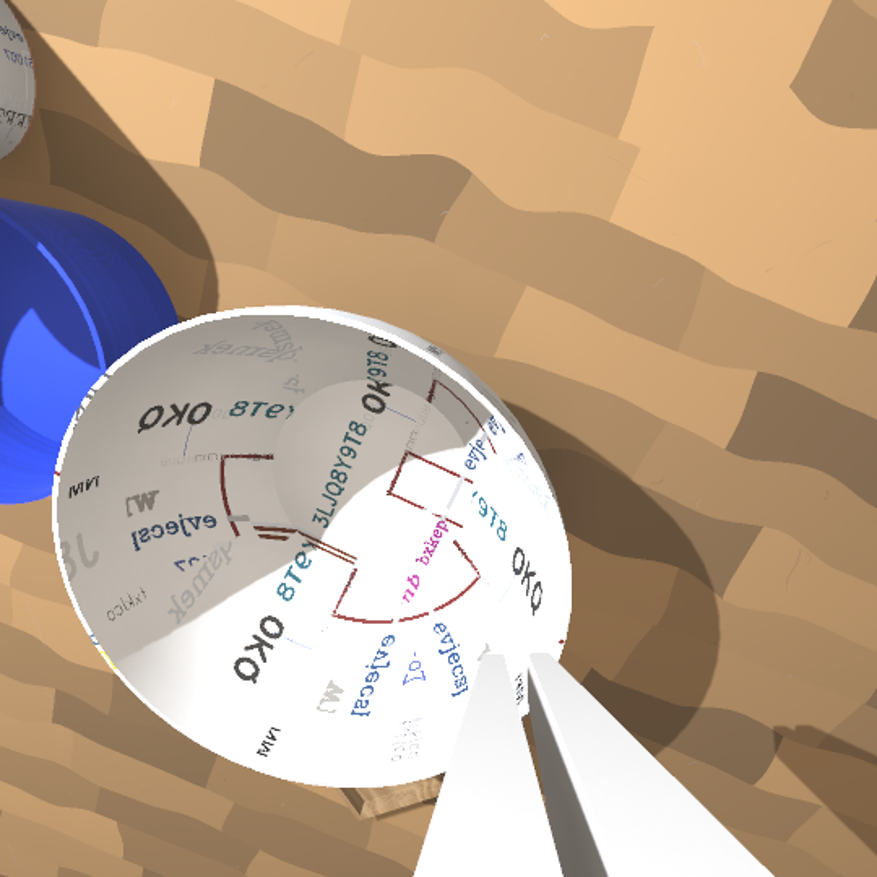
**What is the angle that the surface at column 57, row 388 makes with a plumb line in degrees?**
90

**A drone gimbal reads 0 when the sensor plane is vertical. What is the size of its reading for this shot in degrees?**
70

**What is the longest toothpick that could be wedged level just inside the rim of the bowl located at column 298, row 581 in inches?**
6

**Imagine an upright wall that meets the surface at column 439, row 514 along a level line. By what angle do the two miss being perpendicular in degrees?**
0

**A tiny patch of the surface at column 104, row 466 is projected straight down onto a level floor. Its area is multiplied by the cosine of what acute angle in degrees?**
81

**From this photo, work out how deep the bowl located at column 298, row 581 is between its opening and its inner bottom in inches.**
3

